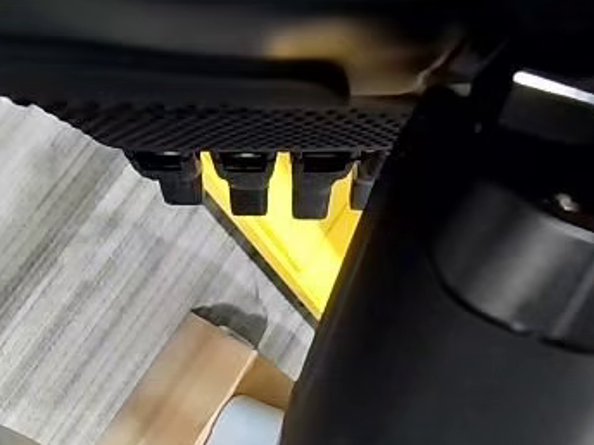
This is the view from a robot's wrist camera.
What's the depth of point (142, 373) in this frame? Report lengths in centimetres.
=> 88.4
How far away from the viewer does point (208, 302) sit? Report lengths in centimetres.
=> 95.9
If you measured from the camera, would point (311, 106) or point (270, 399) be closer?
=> point (311, 106)
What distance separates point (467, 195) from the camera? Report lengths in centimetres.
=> 5.1
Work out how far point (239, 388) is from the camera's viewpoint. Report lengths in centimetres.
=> 77.2
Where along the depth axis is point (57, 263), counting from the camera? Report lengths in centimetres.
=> 70.4
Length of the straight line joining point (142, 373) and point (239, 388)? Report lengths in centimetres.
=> 21.1
